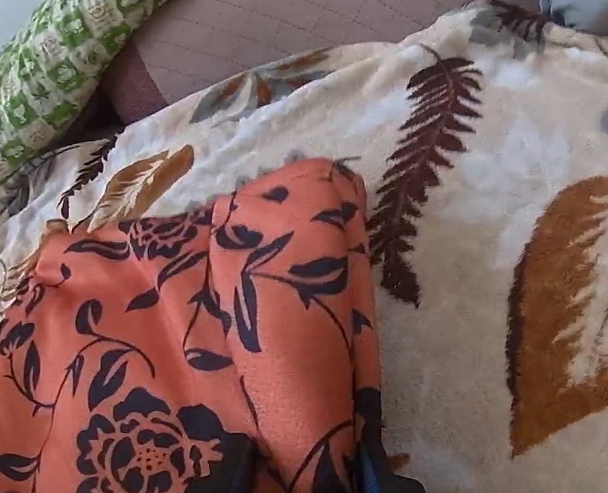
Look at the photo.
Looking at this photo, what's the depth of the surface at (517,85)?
10.5 inches
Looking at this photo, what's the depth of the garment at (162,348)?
5.9 inches
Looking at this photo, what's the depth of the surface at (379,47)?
13.7 inches
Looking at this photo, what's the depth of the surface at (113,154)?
16.9 inches
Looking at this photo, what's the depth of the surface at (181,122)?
16.0 inches
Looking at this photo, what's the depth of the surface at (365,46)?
14.0 inches
